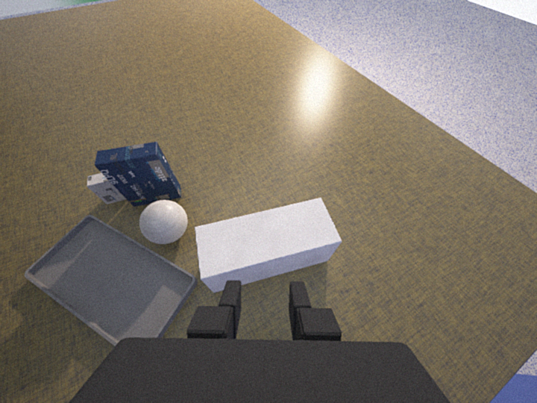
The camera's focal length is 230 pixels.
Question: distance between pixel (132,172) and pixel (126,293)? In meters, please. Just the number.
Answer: 0.173

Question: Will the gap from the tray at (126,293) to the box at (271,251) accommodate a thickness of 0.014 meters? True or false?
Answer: True

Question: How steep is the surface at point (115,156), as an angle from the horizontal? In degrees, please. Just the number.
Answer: 0

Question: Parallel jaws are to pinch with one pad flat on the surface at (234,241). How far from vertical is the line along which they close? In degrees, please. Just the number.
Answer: 0

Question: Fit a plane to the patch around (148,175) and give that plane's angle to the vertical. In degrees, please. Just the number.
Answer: 0

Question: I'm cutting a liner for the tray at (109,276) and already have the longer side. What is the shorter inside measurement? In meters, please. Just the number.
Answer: 0.106

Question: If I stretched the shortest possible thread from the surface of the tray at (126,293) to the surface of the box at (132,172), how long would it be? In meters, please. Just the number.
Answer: 0.047

